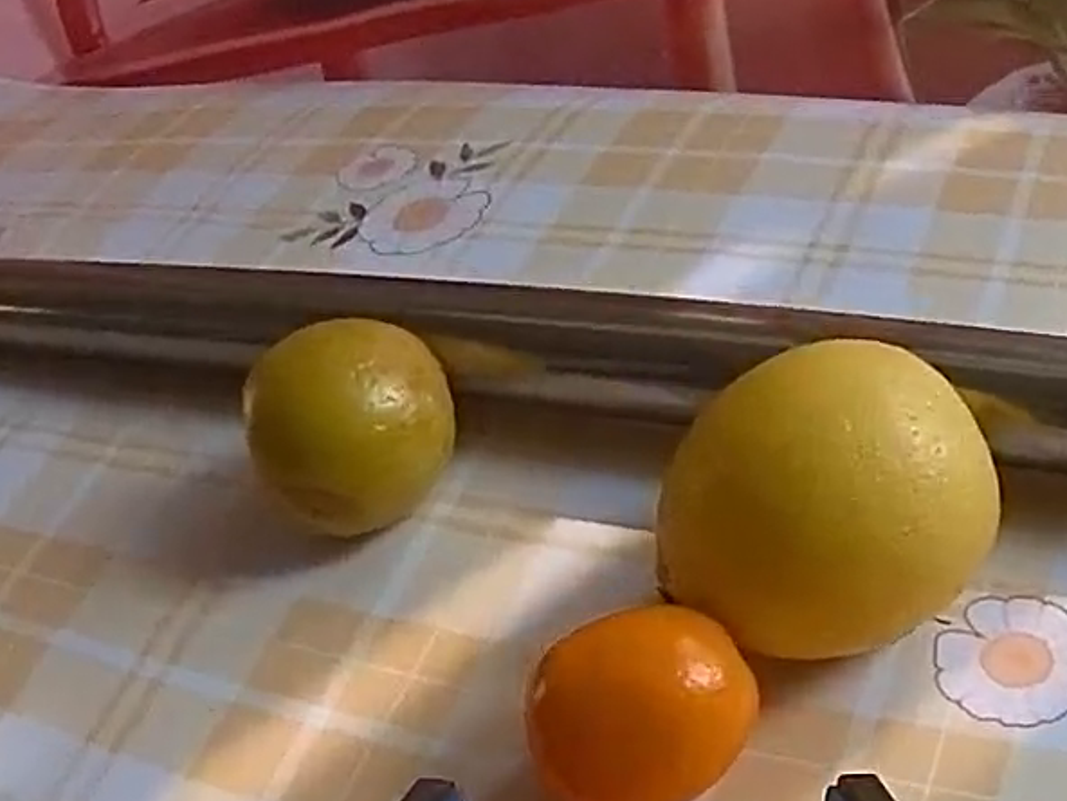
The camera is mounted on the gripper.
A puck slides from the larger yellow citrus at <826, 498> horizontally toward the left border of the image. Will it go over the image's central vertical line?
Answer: Yes
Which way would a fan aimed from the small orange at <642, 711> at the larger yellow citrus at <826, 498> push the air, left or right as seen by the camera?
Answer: Right
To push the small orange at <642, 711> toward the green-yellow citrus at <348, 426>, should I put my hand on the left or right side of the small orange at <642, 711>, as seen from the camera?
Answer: Right
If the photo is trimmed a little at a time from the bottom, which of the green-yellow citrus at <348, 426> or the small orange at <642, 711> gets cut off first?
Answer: The small orange
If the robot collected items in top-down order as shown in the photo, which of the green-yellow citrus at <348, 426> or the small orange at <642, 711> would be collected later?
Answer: The small orange
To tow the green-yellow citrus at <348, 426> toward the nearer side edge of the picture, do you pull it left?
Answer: Yes
